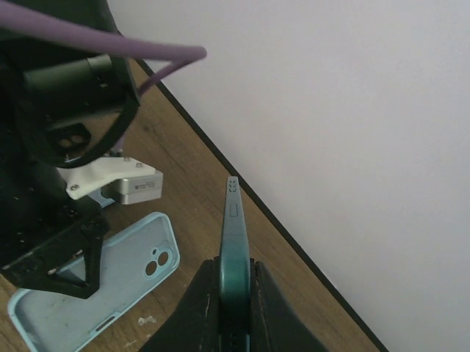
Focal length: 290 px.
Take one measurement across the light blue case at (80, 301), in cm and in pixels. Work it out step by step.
Physical size ~ 17.3 cm
Edge pixels: (22, 335), (176, 246)
Size in pixels = sqrt((176 - 22)**2 + (335 - 246)**2) = 178 px
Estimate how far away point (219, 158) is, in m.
0.58
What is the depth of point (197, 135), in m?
0.58
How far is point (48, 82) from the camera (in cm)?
14.7
